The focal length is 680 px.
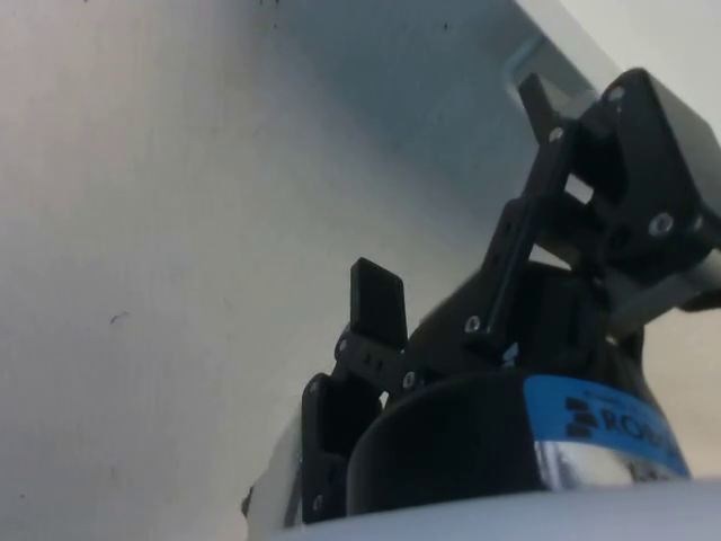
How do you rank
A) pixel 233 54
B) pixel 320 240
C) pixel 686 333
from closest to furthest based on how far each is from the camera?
pixel 233 54, pixel 320 240, pixel 686 333

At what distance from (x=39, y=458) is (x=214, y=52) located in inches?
13.18

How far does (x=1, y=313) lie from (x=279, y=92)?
0.259m

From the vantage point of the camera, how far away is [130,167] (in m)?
0.485

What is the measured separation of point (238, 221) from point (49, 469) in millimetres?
247

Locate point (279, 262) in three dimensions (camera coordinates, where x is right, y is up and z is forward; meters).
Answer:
(-0.062, 0.016, 0.512)

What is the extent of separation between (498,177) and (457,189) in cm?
3.1

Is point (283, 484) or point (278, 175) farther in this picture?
point (283, 484)

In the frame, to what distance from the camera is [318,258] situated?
514 mm

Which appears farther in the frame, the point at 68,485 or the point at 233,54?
the point at 68,485

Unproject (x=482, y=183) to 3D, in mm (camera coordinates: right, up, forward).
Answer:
(89, 74, 510)

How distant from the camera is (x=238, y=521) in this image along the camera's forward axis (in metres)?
0.563

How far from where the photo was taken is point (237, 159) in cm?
49.0

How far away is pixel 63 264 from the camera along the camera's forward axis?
1.636 ft

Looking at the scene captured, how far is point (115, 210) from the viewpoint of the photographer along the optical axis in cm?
49.2

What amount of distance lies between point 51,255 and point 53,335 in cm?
6.1

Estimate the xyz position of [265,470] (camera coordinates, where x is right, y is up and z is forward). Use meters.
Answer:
(-0.079, -0.151, 0.554)

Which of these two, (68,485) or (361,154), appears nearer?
(361,154)

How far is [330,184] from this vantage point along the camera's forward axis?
500 millimetres

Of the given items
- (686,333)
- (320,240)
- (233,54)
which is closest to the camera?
(233,54)

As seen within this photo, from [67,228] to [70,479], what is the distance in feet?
0.656

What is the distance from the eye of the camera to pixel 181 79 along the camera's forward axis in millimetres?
473

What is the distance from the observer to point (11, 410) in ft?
1.718
